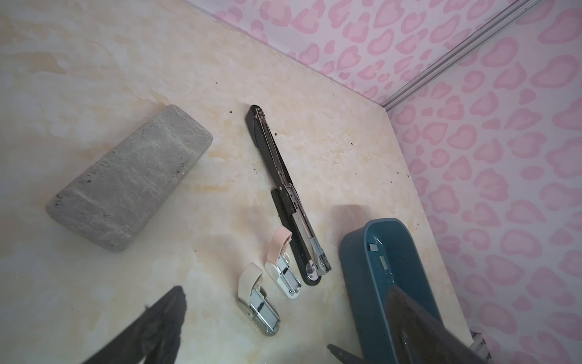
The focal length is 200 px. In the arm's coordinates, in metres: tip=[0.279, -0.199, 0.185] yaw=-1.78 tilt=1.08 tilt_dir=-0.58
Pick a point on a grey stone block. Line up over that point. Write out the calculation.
Grey stone block: pixel (129, 183)
Where the gripper would land: (190, 300)
Offset right in the picture ≈ -0.084 m
Offset up in the picture ≈ 0.097 m
Picture right, in the arm's axes = (cos(yaw), sin(yaw)) = (cos(-1.78), sin(-1.78)) = (-0.208, -0.978)
Picture up, in the arm's axes = (-sin(yaw), cos(yaw)) = (0.978, -0.208)
Move = offset right × picture right + offset up × picture up = -0.084 × (-0.208, -0.978) + 0.097 × (0.978, -0.208) = (0.112, 0.062) m
Goal = tip + move = (0.279, -0.199) + (0.112, 0.062) = (0.391, -0.137) m
Length of the move = √(0.112² + 0.062²) = 0.128 m
Already lined up (within 0.02 m)? 0.128 ≥ 0.02, so no
